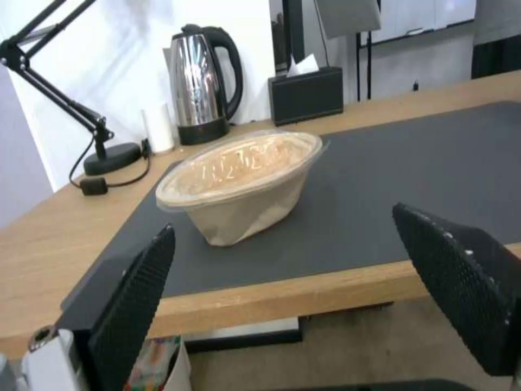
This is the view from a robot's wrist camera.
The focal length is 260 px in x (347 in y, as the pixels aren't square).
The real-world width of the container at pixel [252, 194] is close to 16.3 cm.
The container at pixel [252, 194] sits 26.2 cm from the camera.
